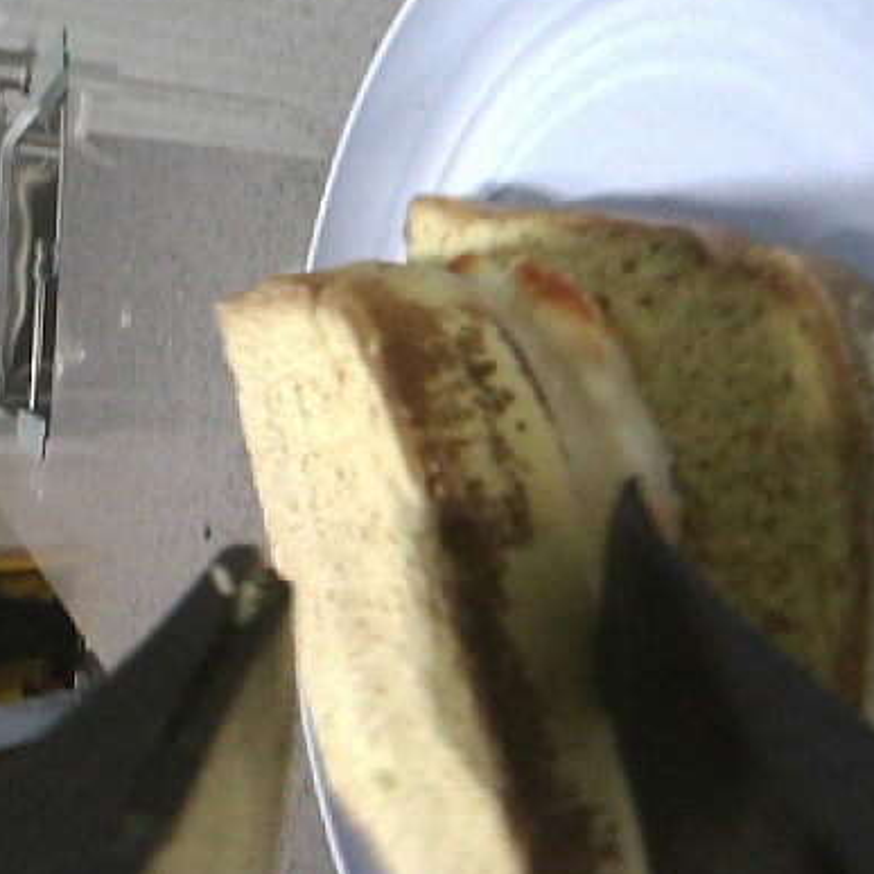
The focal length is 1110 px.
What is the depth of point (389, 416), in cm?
12.9
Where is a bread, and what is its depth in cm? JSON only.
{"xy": [782, 378], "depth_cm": 14.6}
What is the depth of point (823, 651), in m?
0.139
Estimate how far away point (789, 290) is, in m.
0.149
